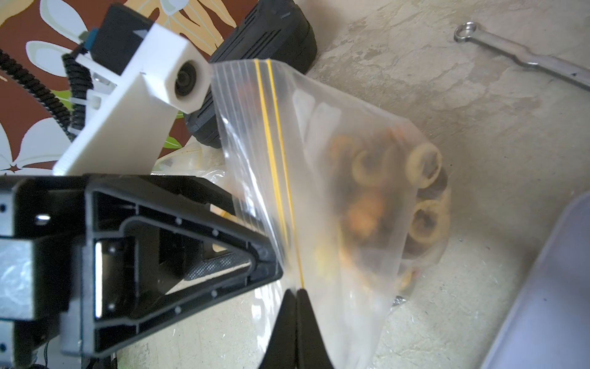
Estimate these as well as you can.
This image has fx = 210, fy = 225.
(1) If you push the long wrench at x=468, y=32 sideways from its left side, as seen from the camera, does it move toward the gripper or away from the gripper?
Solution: away from the gripper
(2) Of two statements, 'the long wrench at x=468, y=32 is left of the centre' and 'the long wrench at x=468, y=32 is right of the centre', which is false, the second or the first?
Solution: the first
